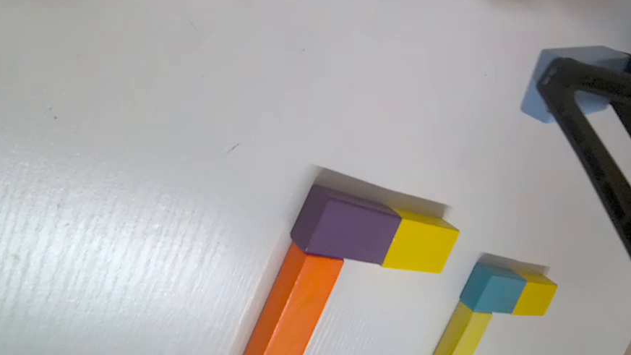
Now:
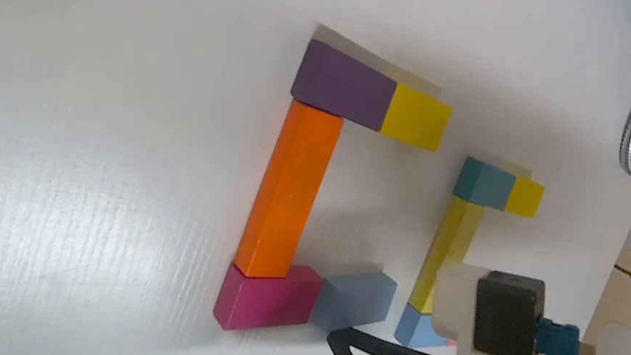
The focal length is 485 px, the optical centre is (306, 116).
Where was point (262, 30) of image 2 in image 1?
[262, 184]
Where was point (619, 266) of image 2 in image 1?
out of view
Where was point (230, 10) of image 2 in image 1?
[230, 171]
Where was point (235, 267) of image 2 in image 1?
out of view
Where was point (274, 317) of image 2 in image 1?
out of view
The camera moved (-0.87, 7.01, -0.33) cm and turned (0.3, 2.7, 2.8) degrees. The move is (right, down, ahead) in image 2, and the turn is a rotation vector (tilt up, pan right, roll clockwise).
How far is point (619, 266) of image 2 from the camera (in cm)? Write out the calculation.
Match in image 1: out of view, so can't triangulate
Depth ≈ 74.9 cm
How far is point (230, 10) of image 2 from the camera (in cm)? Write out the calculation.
Match in image 1: (230, 171)
Lens distortion: small, but non-square pixels can throw off triangulation
Depth ≈ 21.6 cm
